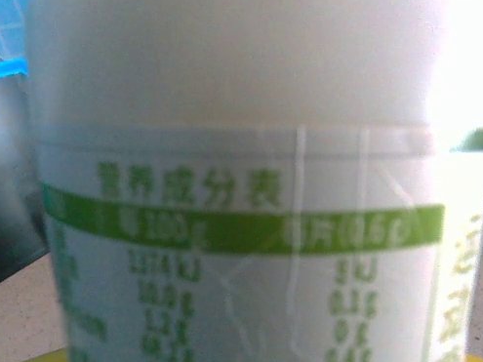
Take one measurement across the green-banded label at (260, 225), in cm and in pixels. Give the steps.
Physical size: about 5.0 cm
Edge pixels: (51, 215), (441, 235)
Size in the image = sqrt((441 - 51)^2 + (235 - 215)^2) = 391 px
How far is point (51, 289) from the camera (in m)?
0.481
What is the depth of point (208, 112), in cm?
4.1
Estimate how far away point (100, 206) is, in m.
0.045
